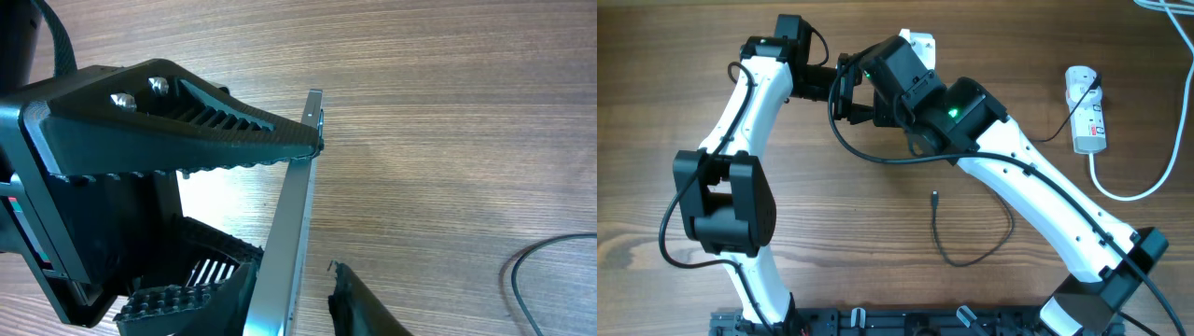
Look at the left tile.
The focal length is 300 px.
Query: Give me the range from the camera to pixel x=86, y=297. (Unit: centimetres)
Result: Around 12.7 centimetres.
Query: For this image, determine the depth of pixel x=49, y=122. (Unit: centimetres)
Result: Around 8.0 centimetres.
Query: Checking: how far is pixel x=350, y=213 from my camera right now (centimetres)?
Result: Around 36.0 centimetres.
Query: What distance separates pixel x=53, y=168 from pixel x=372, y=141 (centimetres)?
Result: Around 33.3 centimetres.
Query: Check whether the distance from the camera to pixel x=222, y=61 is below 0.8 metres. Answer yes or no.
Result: Yes.
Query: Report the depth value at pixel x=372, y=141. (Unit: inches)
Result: Around 14.7 inches.
